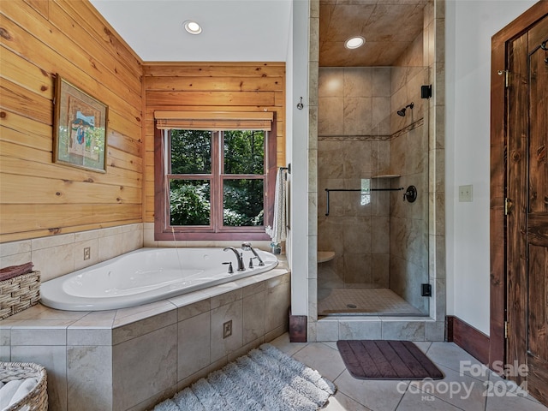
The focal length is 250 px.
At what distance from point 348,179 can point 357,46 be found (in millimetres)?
1215

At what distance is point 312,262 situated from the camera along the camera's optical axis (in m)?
1.91

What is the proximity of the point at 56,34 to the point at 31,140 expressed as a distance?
81cm

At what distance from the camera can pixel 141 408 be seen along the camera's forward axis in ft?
4.07

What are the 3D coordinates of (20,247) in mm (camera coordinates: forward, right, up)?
(1524, -1537, -257)

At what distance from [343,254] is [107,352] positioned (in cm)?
177

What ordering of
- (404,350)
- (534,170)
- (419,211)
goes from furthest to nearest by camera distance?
1. (419,211)
2. (404,350)
3. (534,170)

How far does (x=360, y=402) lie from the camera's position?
133 cm

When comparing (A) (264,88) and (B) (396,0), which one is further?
(A) (264,88)

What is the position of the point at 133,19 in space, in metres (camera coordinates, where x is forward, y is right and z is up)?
(2.22, -1.25, 1.65)

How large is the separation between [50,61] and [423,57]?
9.13 feet

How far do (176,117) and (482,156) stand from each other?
9.31ft

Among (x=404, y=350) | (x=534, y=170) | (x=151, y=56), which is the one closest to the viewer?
(x=534, y=170)

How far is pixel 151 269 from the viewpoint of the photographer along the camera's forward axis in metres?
2.61

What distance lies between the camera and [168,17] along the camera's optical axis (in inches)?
86.4

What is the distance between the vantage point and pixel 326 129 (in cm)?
209

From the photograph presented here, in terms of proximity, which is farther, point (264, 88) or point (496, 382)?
point (264, 88)

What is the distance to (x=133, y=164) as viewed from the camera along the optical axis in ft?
8.97

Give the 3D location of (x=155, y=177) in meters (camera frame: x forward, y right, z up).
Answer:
(2.92, -1.38, 0.32)

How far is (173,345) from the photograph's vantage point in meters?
1.34

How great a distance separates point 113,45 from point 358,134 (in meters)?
2.47

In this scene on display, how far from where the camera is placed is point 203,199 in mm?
2982

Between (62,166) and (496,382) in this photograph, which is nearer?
(496,382)
